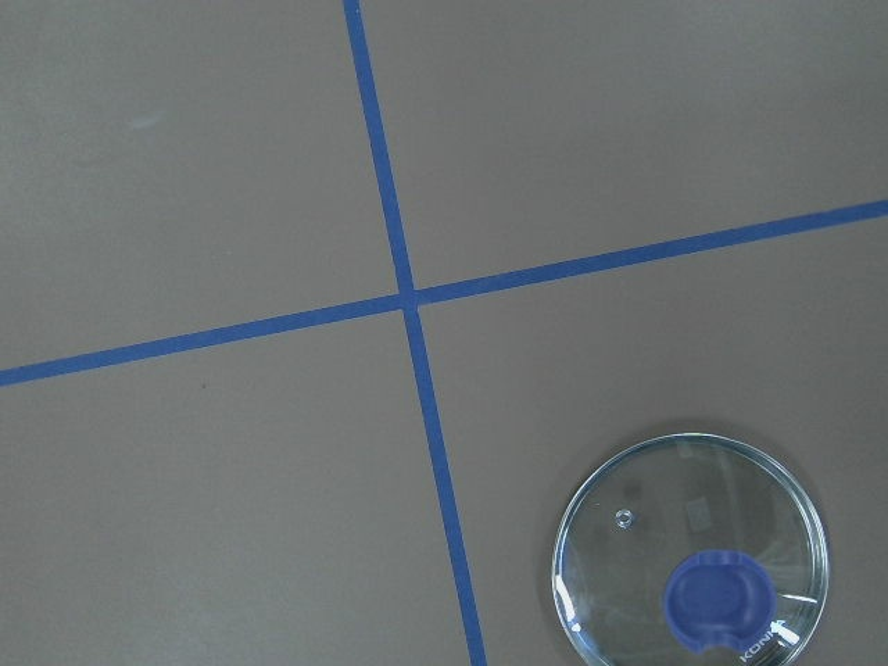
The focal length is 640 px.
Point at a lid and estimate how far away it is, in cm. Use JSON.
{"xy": [688, 561], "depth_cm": 35.9}
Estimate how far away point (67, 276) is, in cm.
41.3
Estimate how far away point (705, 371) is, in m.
0.409
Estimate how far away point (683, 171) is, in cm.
40.6
